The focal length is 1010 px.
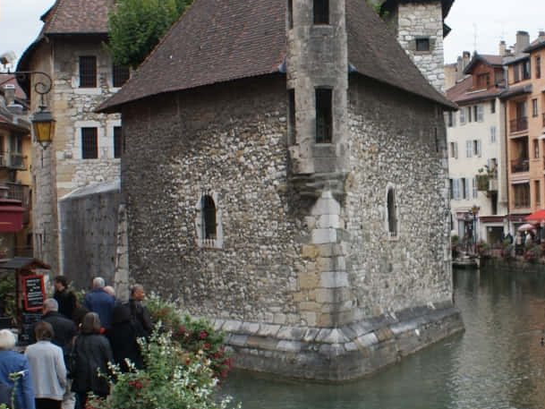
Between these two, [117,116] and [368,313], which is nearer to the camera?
[368,313]

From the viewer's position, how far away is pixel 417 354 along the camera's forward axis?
22622 millimetres

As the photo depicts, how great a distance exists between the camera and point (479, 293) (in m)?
39.7

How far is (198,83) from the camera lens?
2214 cm

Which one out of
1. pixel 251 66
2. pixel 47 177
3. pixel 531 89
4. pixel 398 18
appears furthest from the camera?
pixel 531 89

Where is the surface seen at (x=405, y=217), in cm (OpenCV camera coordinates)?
(324, 30, 2445)

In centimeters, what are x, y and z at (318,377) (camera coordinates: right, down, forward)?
(88, 333, 1948)

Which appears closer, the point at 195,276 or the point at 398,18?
the point at 195,276

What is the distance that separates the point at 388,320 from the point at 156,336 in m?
12.6

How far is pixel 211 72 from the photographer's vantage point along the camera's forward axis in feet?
73.0

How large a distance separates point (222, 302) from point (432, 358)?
4777 mm

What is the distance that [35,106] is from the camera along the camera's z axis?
4382cm

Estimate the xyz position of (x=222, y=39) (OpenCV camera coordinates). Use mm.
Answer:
(-1090, -3696, 23195)

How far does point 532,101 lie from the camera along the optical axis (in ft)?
195

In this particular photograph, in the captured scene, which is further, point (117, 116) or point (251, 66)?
point (117, 116)

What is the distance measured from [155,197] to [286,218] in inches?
196

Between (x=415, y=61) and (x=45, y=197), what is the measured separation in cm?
1485

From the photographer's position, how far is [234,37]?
22.9 m

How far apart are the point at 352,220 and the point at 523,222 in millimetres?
43086

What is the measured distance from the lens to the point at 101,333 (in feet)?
36.9

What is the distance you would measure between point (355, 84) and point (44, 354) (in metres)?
12.7

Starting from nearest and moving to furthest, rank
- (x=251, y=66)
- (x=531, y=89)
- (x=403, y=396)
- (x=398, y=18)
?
1. (x=403, y=396)
2. (x=251, y=66)
3. (x=398, y=18)
4. (x=531, y=89)

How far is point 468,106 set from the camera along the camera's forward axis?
67.5 meters
